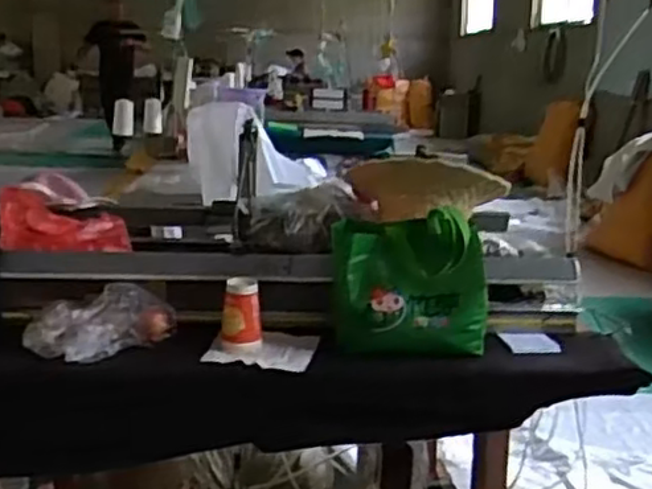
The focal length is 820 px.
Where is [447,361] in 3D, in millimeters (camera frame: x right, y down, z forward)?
(207, 199, 1401)

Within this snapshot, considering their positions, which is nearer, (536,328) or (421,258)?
(421,258)

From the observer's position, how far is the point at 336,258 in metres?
1.362

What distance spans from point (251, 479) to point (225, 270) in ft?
2.429

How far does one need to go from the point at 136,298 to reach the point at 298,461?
1.088 meters

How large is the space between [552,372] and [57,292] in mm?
876

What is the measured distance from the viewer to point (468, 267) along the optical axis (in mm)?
1340

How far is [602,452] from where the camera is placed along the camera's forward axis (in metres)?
2.686

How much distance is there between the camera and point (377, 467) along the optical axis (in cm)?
203.8

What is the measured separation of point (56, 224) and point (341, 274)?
22.33 inches

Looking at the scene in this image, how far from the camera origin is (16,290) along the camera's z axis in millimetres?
1440

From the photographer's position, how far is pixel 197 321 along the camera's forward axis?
1409mm

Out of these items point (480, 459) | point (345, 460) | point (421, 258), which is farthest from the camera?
point (345, 460)

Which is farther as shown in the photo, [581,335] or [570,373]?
[581,335]

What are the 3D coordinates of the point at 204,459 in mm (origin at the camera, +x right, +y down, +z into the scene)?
(-307, 543, 2106)

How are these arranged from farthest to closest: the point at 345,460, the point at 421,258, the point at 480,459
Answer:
1. the point at 345,460
2. the point at 480,459
3. the point at 421,258

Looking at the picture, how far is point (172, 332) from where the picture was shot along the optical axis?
140.3 centimetres

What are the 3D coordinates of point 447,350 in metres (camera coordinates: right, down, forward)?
(0.205, 0.179, 1.386)

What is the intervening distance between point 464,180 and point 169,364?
612mm

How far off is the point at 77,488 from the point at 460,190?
1377mm

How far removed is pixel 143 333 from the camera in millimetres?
1386

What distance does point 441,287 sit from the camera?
135.7 cm
